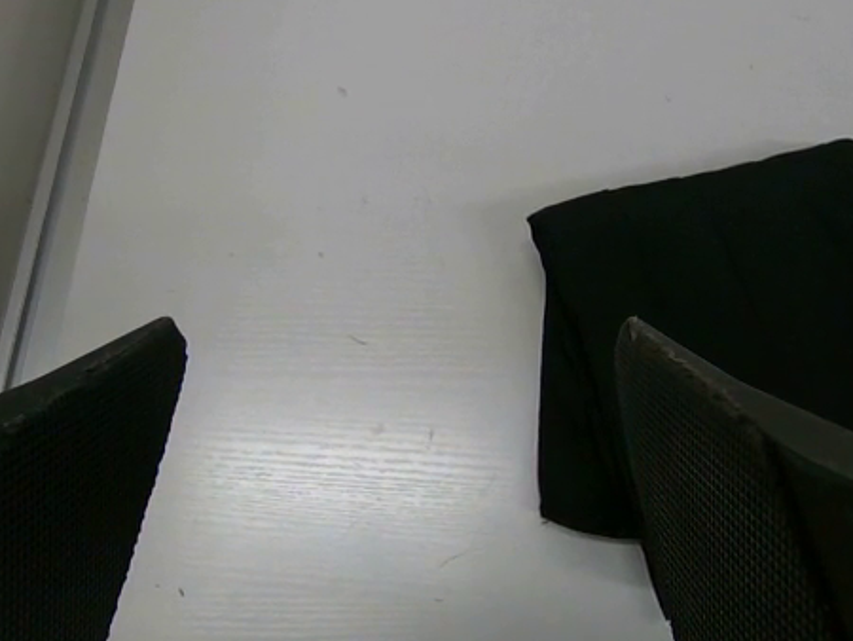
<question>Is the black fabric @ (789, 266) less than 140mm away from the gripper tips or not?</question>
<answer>No.</answer>
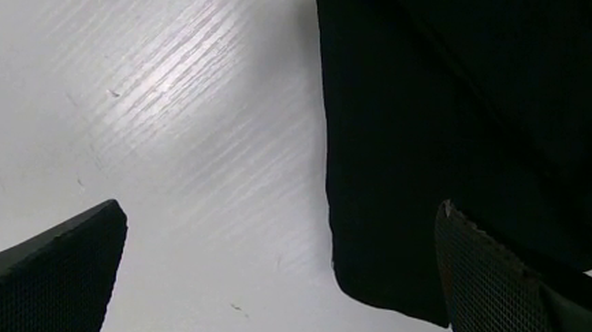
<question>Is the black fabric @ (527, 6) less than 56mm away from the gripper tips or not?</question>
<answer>No.</answer>
